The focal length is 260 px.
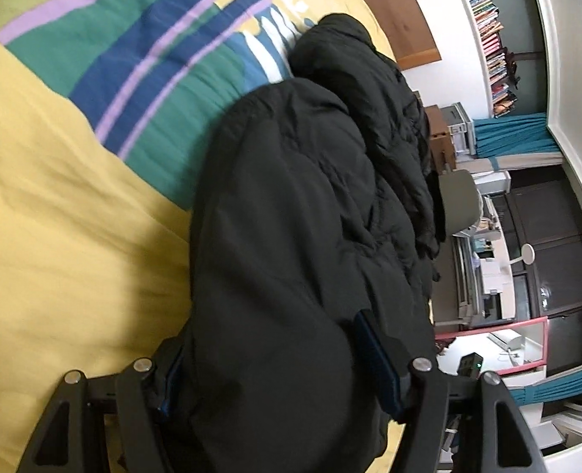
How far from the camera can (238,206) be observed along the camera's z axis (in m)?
0.112

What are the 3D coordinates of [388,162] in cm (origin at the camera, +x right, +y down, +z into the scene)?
(9.6, -7.3, 23.6)

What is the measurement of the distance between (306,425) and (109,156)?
0.473 ft

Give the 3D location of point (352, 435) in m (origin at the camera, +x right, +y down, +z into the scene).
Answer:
(0.024, 0.075, 0.075)

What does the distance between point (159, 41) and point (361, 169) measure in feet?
0.594

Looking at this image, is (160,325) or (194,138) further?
(194,138)

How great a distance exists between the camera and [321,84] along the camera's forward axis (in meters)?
0.227

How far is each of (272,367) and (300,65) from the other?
0.917 ft

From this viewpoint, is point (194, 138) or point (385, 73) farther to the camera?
point (385, 73)

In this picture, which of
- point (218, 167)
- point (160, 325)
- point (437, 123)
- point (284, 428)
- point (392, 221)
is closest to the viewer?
point (284, 428)

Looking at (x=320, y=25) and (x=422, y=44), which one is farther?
(x=422, y=44)

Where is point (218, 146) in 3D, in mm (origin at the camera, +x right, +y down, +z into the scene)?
(-41, -52, 139)

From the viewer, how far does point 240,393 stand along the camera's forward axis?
0.242 feet

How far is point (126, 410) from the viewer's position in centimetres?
4.9

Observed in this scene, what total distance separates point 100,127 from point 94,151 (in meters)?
0.015

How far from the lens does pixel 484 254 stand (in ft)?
5.750

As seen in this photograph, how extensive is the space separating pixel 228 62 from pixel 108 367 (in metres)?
0.223

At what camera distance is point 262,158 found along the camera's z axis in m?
0.129

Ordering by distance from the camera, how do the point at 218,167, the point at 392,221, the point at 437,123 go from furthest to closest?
the point at 437,123, the point at 392,221, the point at 218,167

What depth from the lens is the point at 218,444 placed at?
0.208 ft

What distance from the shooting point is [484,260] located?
170.6cm

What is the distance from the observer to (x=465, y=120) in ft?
5.491

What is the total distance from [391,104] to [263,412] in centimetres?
30.8
